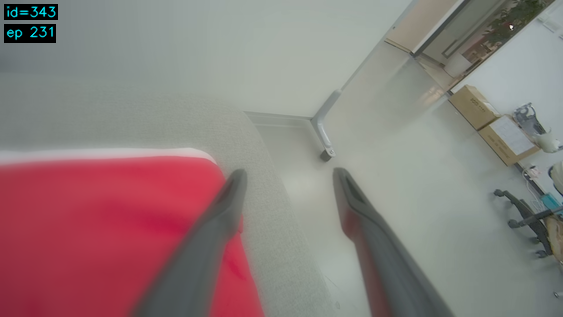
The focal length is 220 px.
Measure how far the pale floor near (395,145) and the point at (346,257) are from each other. 97.1cm
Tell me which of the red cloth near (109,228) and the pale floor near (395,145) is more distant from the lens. the pale floor
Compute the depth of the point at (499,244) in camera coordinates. 129.0cm
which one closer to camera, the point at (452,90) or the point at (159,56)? the point at (159,56)
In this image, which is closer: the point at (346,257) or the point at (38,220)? the point at (38,220)
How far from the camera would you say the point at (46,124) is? 18.7cm
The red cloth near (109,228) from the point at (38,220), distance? 3.9cm
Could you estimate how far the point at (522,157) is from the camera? 218.3cm
